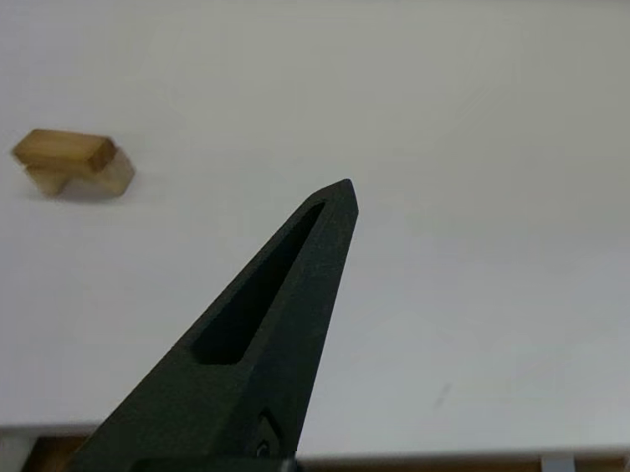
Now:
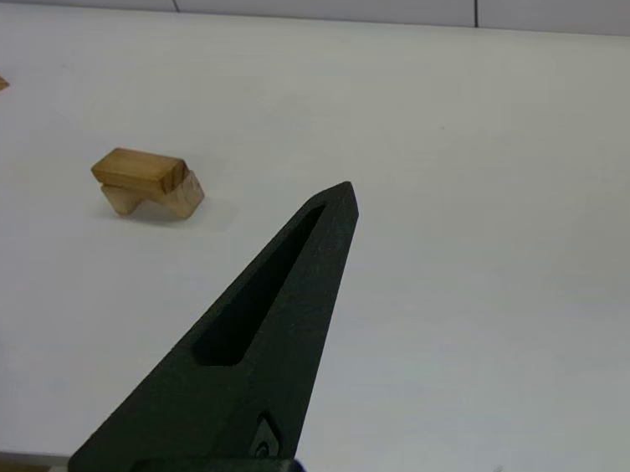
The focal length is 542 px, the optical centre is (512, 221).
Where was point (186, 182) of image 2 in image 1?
[116, 159]
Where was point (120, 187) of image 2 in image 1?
[45, 168]
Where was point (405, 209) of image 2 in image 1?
[338, 174]
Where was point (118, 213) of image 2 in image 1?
[45, 194]
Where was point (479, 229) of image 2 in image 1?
[410, 189]
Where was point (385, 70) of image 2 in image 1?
[307, 35]
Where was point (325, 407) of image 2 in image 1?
hidden
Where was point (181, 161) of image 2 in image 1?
[108, 139]
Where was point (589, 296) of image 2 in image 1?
[511, 243]
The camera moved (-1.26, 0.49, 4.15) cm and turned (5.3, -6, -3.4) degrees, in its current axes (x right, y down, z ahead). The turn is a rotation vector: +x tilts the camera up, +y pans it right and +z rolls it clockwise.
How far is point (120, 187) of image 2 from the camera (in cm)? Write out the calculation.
Same point in image 1: (45, 168)
Lens distortion: small
Without the rotation = (45, 168) rotated by (-5.3, 6, 3.4) degrees = (141, 197)
Shift in x = 141 - 120 = 21 px
Pixels from centre = 141 - 512 = -371 px
Depth = (focal length · move right - pixels from centre · move ahead) / shift = (542 · (-1.26) - (-371) · 4.15) / 21 = (-682.92 - (-1539.65)) / 21 = 856.73 / 21 = 40.8 cm
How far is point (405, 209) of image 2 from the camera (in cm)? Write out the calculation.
Same point in image 1: (338, 174)
Lens distortion: small
Without the rotation = (338, 174) rotated by (-5.3, 6, 3.4) degrees = (401, 217)
Shift in y = 217 - 209 = 8 px, too small to triangulate
Depth ≈ 44.7 cm
